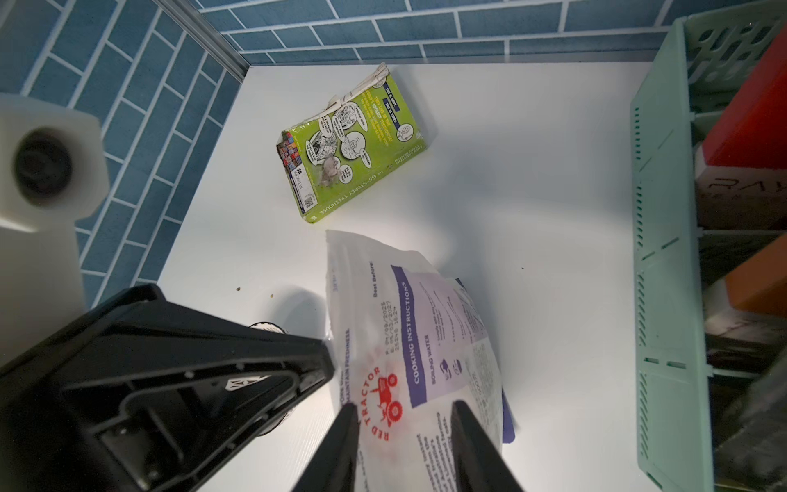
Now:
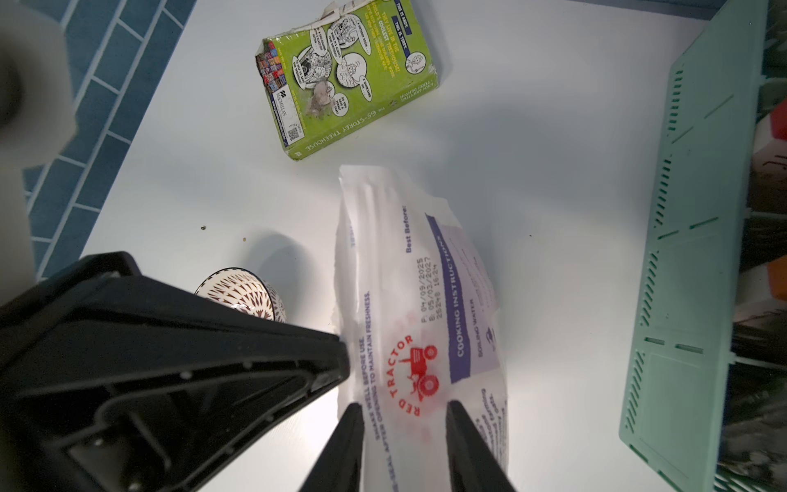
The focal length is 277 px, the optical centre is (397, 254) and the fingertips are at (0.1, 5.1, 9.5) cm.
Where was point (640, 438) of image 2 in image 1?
[653, 464]
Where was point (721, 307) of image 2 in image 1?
[692, 321]
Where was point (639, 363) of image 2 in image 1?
[643, 385]
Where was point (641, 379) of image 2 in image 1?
[646, 401]
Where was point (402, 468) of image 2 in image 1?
[375, 489]
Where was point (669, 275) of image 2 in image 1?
[654, 294]
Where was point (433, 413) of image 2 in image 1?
[399, 437]
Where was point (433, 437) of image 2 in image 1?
[399, 460]
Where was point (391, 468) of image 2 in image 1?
[367, 490]
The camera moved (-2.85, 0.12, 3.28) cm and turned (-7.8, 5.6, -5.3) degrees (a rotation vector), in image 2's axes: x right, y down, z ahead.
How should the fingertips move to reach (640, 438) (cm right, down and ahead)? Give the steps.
In image 1: (653, 464)
Lens distortion: small
Corrected for the turn = (653, 464) rotated by (7.8, -5.6, 5.3) degrees = (573, 415)
Shift in x = 573 − 640 = -67 px
Pixels from centre = 573 − 397 = 176 px
Depth = (focal length × move right − pixels from centre × move ahead) / shift = (277 × (-2.85) − 176 × 3.28) / (-67) = (-789.45 − 577.28) / (-67) = -1366.73 / (-67) = 20.4 cm
Right of the camera ≈ 18.0 cm
Down from the camera ≈ 12.7 cm
From the fingertips = (right, down, depth) − fingertips = (18.0, 12.7, 20.4) − (0.1, 5.1, 9.5) = (17.9, 7.6, 10.9) cm
Between the fingers? no
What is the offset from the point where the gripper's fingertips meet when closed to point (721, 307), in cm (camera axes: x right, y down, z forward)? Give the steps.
In image 1: (692, 321)
Lens distortion: small
Corrected for the turn = (692, 321) rotated by (7.8, -5.6, 5.3) degrees = (628, 301)
Shift in x = 628 − 721 = -93 px
Pixels from centre = 628 − 397 = 231 px
Depth = (focal length × move right − pixels from centre × move ahead) / shift = (277 × (-2.85) − 231 × 3.28) / (-93) = (-789.45 − 757.68) / (-93) = -1547.13 / (-93) = 16.6 cm
Right of the camera ≈ 19.6 cm
Down from the camera ≈ 2.9 cm
From the fingertips = (right, down, depth) − fingertips = (19.6, 2.9, 16.6) − (0.1, 5.1, 9.5) = (19.5, -2.2, 7.1) cm
Between the fingers? no
